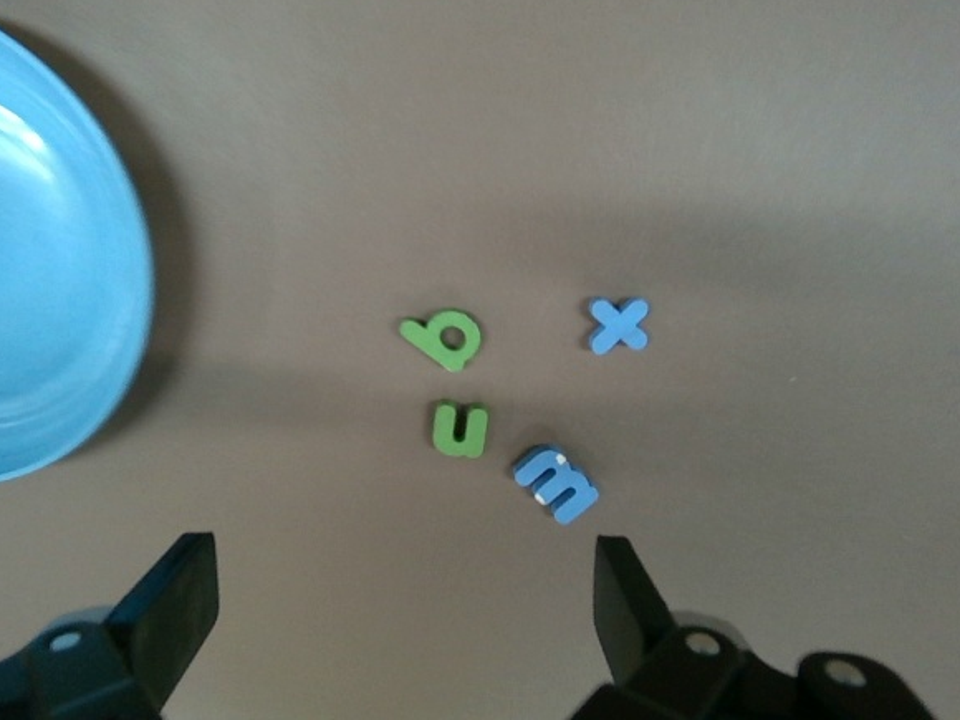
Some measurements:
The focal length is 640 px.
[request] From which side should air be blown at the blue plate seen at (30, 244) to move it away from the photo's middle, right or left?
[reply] right
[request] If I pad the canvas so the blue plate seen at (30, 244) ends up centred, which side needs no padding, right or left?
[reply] right
